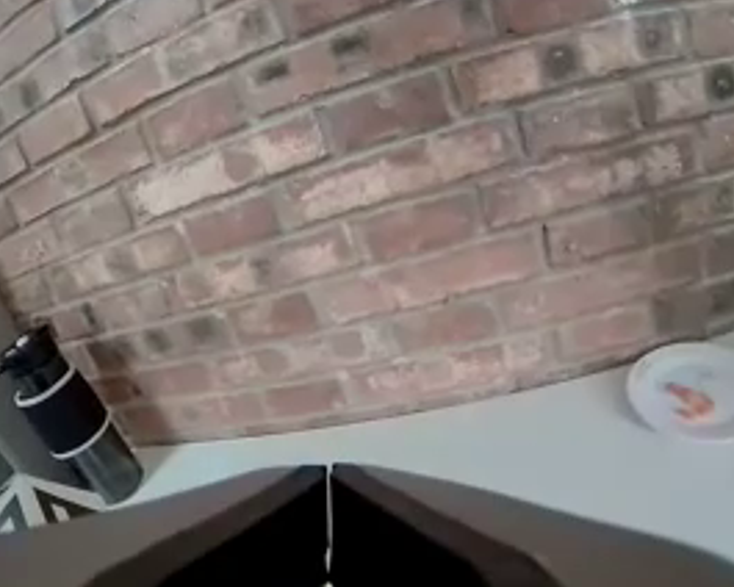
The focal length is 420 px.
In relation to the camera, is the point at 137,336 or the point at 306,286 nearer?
the point at 306,286

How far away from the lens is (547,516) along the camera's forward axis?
8.2cm

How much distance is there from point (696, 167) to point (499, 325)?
265mm

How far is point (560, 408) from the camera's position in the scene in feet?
1.459

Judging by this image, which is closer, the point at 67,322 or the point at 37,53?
the point at 37,53

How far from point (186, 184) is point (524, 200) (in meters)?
0.343

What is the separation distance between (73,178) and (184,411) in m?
0.343

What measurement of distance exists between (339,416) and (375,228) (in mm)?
252

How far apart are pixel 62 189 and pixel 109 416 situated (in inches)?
11.73

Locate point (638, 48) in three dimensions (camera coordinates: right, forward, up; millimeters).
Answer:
(257, 320, 221)

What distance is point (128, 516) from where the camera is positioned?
2.85 inches

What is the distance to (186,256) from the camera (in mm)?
442

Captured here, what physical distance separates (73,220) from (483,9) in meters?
0.502

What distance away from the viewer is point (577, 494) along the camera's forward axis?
0.347 metres

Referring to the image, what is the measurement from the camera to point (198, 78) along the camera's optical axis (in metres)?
0.356

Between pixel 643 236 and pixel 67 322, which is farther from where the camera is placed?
pixel 67 322

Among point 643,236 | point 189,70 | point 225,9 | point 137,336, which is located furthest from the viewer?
point 137,336

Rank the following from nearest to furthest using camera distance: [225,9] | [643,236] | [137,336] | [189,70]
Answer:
1. [225,9]
2. [189,70]
3. [643,236]
4. [137,336]

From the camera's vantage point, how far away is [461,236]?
412mm

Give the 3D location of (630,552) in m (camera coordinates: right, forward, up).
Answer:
(0.046, 0.061, -0.045)

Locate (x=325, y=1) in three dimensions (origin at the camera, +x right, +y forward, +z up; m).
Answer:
(-0.033, 0.322, 0.260)

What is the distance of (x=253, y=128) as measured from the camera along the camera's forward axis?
0.376 m

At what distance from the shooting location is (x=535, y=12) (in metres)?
0.315
